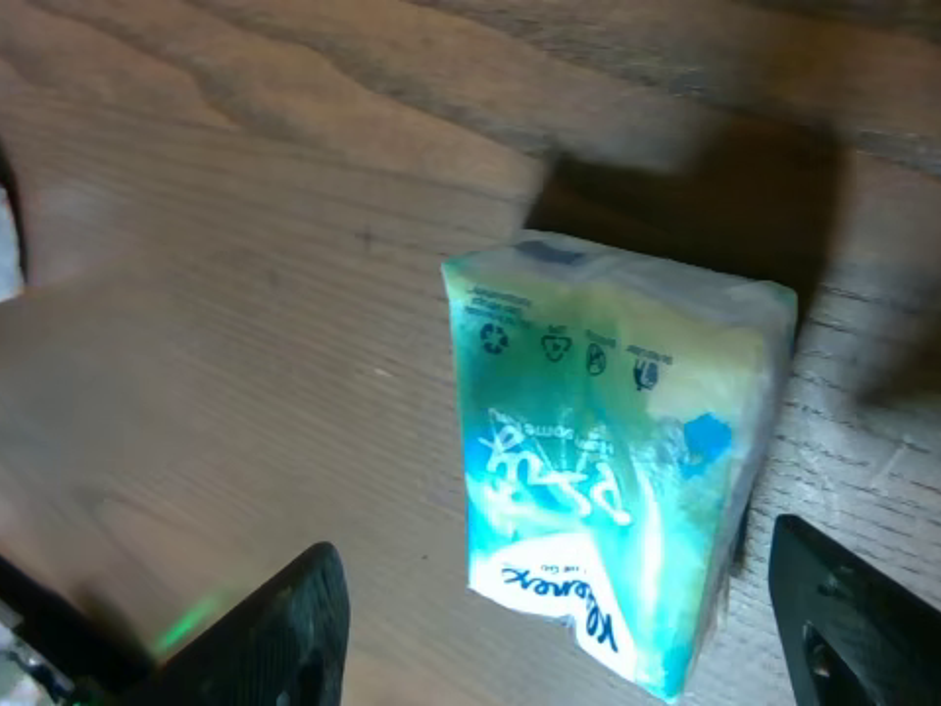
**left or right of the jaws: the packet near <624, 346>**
right

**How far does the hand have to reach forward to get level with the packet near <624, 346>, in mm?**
8

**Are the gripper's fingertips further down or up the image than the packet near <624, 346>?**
down

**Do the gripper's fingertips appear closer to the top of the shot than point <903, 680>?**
yes

